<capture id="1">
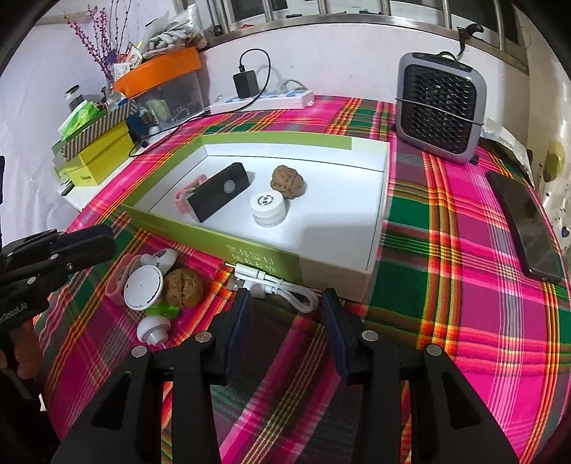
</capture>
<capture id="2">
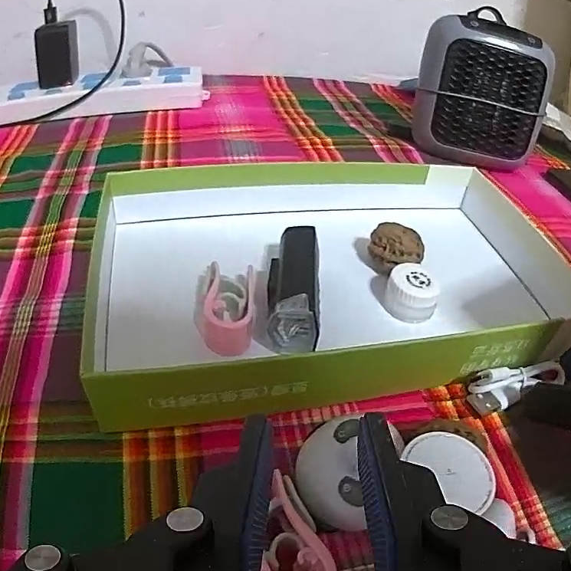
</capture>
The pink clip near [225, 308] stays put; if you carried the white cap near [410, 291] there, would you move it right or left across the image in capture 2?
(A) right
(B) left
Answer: B
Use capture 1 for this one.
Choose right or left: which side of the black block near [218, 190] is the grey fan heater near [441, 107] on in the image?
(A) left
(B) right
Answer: B
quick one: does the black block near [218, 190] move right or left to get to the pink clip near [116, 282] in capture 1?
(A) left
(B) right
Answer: A
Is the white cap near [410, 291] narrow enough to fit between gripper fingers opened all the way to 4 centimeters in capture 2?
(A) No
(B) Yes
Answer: B
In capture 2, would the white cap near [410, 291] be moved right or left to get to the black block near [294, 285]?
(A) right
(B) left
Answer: B
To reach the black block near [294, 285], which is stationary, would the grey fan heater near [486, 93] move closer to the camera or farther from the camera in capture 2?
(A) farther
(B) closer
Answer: B
